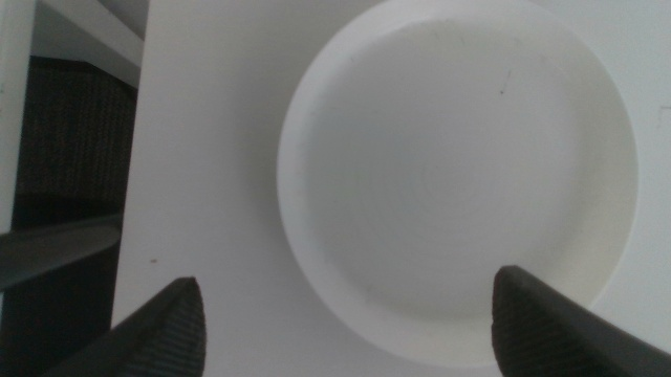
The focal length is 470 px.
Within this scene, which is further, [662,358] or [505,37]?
[505,37]

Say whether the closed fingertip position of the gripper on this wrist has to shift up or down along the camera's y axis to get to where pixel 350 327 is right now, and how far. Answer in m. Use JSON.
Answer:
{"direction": "down", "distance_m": 0.043}

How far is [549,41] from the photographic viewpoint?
26.3 cm

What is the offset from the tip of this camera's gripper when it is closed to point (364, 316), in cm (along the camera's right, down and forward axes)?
(1.2, 3.8, 13.7)

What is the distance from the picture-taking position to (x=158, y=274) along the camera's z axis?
10.04 inches

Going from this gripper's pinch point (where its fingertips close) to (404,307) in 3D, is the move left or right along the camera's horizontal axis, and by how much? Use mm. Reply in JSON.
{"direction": "right", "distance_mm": 33}

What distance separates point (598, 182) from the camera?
10.31 inches

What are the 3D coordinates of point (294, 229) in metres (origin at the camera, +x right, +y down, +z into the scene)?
(-0.022, 0.022, 0.254)

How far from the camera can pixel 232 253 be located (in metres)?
0.257

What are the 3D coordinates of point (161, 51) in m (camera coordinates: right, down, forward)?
(-0.094, -0.075, 0.260)

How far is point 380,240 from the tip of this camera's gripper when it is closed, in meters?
0.140

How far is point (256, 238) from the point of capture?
25.8cm

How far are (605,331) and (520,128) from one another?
197mm

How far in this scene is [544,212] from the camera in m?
0.263

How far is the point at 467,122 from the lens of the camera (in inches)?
10.36

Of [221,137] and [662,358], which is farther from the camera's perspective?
[221,137]

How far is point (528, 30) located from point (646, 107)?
80 millimetres

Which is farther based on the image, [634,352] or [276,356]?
[276,356]

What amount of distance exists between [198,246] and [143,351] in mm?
175

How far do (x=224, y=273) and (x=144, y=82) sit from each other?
4.46 inches

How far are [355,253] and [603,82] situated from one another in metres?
0.164

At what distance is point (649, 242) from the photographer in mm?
266

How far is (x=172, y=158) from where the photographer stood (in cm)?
25.8

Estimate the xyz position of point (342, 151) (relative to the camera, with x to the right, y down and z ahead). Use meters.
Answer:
(0.004, -0.020, 0.259)

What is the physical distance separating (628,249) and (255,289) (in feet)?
0.682
